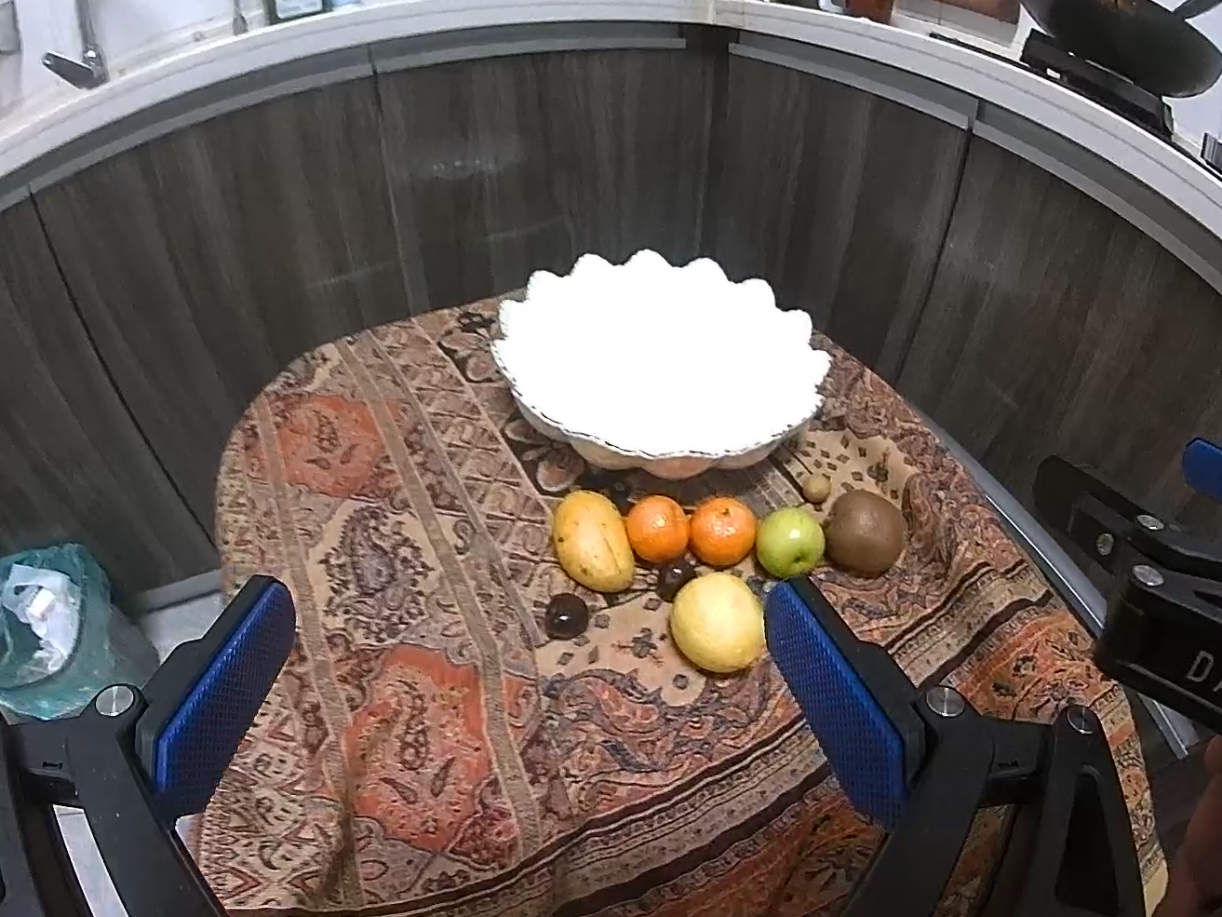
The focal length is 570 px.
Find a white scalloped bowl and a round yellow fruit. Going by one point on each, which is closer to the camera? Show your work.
White scalloped bowl: at (678, 387), depth: about 50.6 cm
Round yellow fruit: at (714, 614), depth: about 29.8 cm
Depths: 29.8 < 50.6
Closer to the camera: round yellow fruit
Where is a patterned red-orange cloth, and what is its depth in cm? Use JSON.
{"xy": [455, 800], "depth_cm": 26.2}
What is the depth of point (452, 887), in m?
0.224
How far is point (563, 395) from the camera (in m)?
0.499
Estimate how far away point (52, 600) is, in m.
0.598
